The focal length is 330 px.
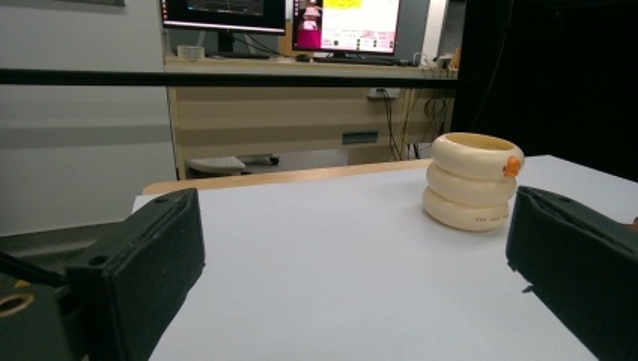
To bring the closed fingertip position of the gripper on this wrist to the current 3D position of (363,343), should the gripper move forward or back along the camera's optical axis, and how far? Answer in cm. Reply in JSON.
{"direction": "forward", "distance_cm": 11.5}

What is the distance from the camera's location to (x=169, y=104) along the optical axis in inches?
52.14

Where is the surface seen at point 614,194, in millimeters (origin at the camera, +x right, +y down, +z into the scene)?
(471, 23, 517)

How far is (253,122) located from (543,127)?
4.333ft

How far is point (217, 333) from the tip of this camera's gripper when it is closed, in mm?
174

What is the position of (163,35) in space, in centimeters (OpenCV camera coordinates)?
(-62.6, -58.2, 130.0)

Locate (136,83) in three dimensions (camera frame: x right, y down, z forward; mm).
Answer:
(-556, -294, 984)

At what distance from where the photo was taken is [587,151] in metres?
1.31

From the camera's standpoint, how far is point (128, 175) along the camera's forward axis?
134.5 cm

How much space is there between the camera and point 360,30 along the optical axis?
5.979 ft

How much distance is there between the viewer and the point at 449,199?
1.245ft

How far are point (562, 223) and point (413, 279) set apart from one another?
0.24 metres

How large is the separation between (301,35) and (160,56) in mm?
775

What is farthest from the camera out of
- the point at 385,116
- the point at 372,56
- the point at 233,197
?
the point at 372,56

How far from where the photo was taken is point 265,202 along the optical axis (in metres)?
0.43

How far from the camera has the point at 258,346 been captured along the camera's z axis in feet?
0.73

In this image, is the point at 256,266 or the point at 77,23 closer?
the point at 256,266

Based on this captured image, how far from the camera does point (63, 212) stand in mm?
1310

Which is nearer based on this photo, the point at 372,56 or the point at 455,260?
the point at 455,260

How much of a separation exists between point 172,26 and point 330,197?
5.063 feet

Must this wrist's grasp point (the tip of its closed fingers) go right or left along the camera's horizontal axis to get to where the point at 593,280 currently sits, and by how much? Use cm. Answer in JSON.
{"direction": "right", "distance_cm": 4.5}

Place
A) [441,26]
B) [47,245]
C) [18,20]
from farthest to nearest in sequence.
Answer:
[441,26] → [47,245] → [18,20]

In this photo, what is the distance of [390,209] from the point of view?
430mm

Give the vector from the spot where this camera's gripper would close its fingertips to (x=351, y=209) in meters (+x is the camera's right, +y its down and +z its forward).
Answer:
(0.032, 0.031, 0.310)

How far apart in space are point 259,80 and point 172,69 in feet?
1.29

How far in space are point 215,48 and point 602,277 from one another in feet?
6.68
